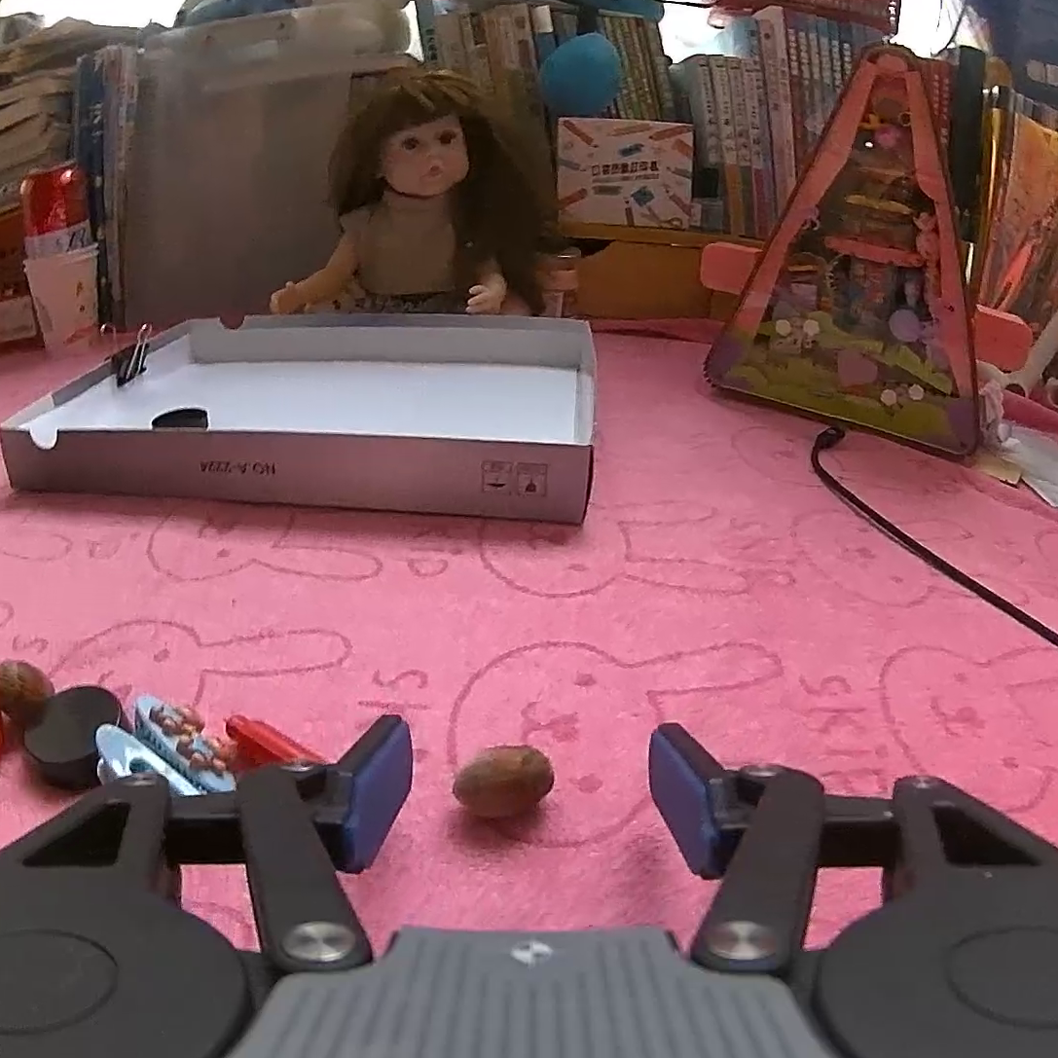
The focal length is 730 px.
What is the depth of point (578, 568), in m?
0.276
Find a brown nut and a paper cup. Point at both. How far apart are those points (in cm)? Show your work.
Brown nut: pixel (501, 780), depth: about 16.7 cm
Paper cup: pixel (63, 283), depth: about 52.4 cm
Gap in the image plane: about 51.9 cm
Depth gap = 52.4 - 16.7 = 35.7 cm
Distance = sqrt(gap in the image plane^2 + depth gap^2) = sqrt(51.9^2 + 35.7^2) = 63.0 cm
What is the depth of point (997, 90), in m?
0.467
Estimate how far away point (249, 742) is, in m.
0.178
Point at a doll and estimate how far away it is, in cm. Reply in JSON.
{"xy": [442, 204], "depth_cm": 50.6}
